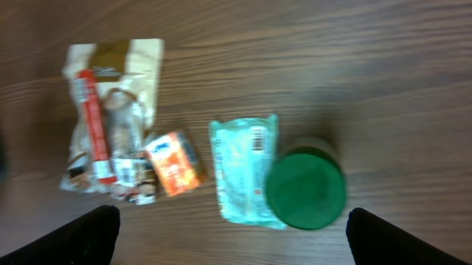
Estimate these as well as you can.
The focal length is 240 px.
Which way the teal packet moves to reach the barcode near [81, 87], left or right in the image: left.
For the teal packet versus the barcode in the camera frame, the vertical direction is down.
